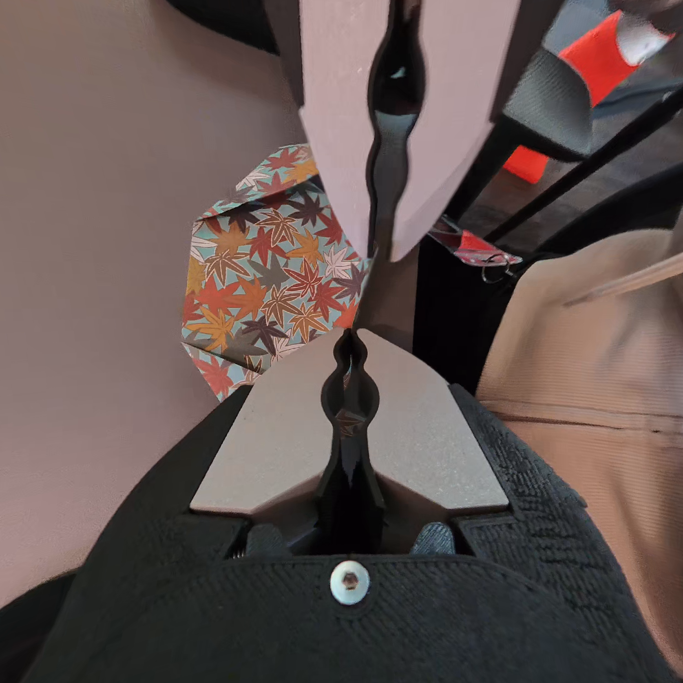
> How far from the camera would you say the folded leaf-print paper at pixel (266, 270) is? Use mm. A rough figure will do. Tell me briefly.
Close to 144mm.
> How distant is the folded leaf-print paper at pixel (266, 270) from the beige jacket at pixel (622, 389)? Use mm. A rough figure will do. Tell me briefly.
About 172mm apart.
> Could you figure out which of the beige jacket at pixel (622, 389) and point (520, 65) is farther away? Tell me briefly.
It would be the beige jacket at pixel (622, 389).
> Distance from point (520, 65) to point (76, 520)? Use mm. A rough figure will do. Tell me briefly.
About 204mm apart.
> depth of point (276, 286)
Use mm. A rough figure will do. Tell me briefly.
The depth is 144mm.
